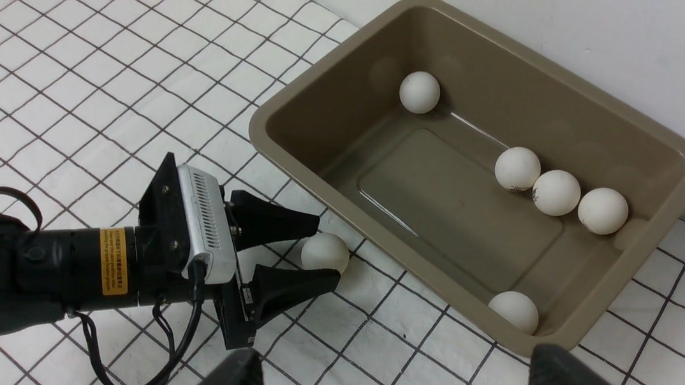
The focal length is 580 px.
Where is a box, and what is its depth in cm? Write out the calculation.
Position in the image: (289, 112)
Endpoints: (343, 42), (633, 275)
Apparent size = sqrt((633 - 343)^2 + (275 - 42)^2) = 372 px
Real size ≈ 30.6 cm
Depth = focal length * real size / apparent size = 580 * 30.6 / 372 = 47.7 cm
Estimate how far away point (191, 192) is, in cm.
36.8
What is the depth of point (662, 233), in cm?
41.2
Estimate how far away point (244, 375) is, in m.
0.102
